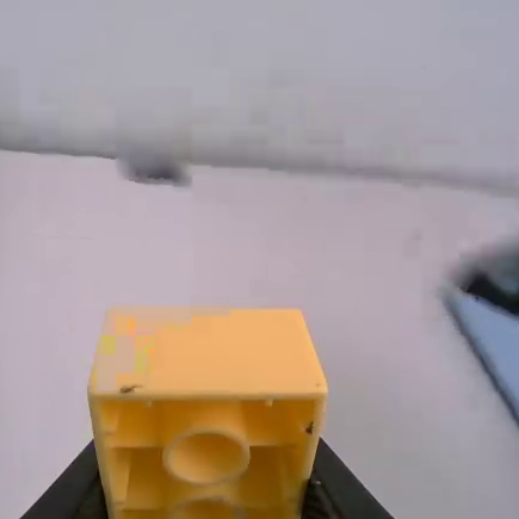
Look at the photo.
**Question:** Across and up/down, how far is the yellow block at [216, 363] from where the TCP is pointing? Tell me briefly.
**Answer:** That's 0.2 cm to the right and 3.1 cm up.

